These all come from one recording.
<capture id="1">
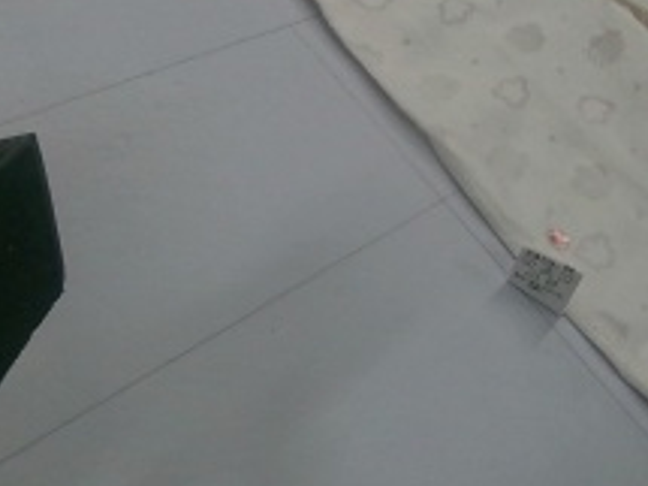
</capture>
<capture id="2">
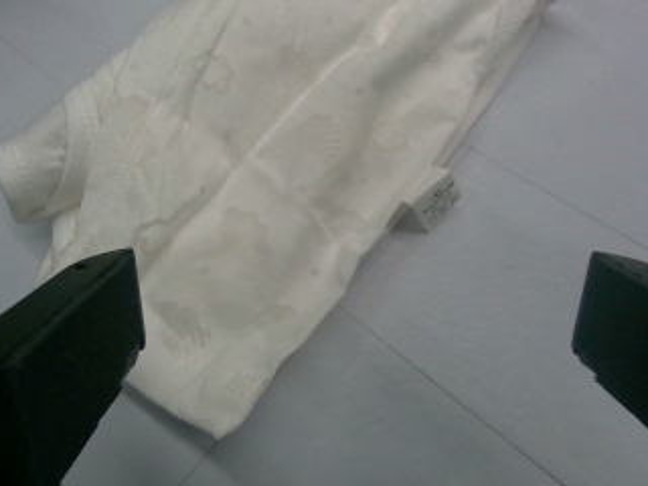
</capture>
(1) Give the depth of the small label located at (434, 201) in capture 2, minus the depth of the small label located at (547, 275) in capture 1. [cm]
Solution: -2.9cm
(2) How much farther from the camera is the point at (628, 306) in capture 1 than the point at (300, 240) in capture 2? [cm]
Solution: 5.6cm
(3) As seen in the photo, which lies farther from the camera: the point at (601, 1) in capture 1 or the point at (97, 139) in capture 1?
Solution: the point at (601, 1) in capture 1
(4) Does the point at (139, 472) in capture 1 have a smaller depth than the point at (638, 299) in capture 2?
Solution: no
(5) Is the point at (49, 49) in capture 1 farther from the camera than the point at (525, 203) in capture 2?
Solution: yes
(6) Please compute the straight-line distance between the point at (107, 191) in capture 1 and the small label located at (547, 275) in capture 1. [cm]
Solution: 13.7cm
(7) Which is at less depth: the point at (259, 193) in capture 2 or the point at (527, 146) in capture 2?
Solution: the point at (259, 193) in capture 2
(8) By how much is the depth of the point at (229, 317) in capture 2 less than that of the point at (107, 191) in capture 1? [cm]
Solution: 4.6cm
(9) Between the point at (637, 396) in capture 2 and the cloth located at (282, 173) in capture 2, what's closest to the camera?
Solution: the point at (637, 396) in capture 2
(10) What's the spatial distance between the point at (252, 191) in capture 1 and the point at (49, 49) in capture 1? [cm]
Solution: 8.6cm
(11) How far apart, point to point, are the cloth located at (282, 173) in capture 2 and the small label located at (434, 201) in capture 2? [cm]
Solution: 6.0cm
